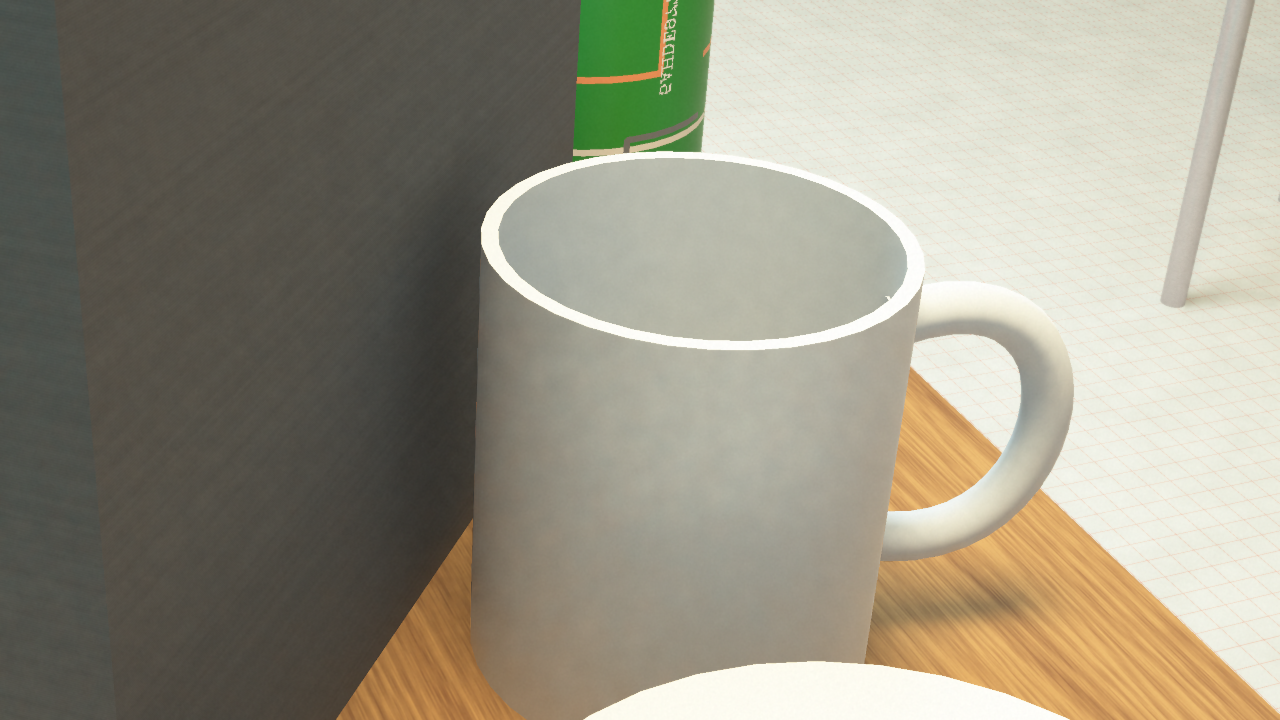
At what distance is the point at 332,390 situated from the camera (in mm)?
321

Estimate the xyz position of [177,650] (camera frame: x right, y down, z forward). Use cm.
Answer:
(-6.7, 4.2, 28.3)

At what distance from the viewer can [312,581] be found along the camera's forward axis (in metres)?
0.330

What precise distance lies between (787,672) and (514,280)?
8.0 centimetres

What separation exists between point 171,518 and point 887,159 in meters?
2.308

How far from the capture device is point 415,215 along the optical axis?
0.343 metres

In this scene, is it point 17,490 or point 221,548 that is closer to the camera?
point 17,490

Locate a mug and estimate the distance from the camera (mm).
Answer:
(710, 447), 317 mm

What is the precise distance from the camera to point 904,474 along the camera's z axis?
0.441 m

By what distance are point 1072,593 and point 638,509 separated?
124mm

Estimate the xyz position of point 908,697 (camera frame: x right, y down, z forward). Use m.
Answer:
(0.041, 0.052, 0.296)

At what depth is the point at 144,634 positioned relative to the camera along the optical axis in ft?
0.889

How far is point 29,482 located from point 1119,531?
1644mm

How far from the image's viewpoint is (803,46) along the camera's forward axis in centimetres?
287.8

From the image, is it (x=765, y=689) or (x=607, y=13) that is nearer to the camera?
(x=765, y=689)

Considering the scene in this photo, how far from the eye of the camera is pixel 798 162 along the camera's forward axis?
8.208 ft

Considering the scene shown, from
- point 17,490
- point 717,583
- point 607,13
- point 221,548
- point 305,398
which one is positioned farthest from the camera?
point 607,13

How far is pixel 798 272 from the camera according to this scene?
37.8 cm
